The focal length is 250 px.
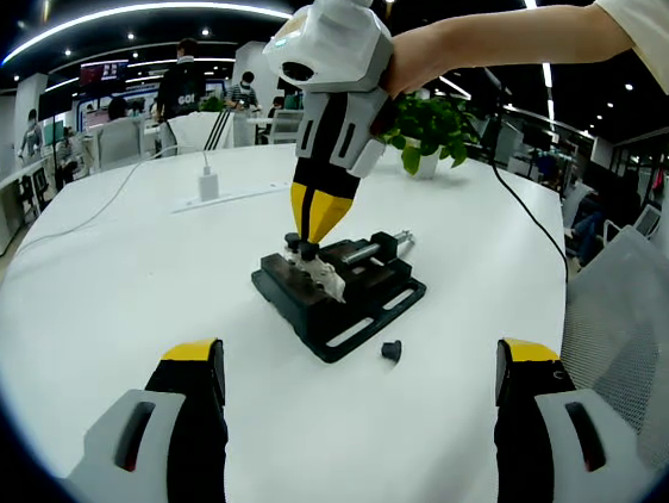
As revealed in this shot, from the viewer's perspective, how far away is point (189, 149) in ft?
2.907

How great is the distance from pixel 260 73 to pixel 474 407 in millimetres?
6253

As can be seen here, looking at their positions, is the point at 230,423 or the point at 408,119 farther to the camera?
the point at 408,119

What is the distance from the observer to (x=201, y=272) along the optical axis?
264mm

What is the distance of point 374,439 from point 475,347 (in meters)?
0.132

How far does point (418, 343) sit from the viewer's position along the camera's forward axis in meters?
0.207

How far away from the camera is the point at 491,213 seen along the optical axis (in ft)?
1.819

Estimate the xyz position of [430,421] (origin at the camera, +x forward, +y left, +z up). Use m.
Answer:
(0.141, -0.065, -0.124)

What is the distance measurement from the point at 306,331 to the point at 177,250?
224 millimetres

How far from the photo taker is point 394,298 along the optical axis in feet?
0.852

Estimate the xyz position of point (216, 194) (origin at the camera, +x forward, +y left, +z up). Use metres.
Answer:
(0.444, 0.232, 0.106)

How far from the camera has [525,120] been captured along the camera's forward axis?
373.9 cm

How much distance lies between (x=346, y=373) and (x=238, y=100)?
14.071 ft

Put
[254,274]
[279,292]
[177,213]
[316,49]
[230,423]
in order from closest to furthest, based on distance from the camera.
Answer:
[316,49] → [230,423] → [279,292] → [254,274] → [177,213]

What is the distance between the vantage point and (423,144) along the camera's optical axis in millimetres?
665

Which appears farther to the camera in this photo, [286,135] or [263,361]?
[286,135]

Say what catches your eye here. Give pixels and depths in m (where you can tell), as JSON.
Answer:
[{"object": "loose stopper", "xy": [391, 347], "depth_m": 0.189}, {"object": "mesh chair", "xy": [638, 317]}, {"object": "vise", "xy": [341, 286], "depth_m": 0.205}]

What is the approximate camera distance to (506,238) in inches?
16.85
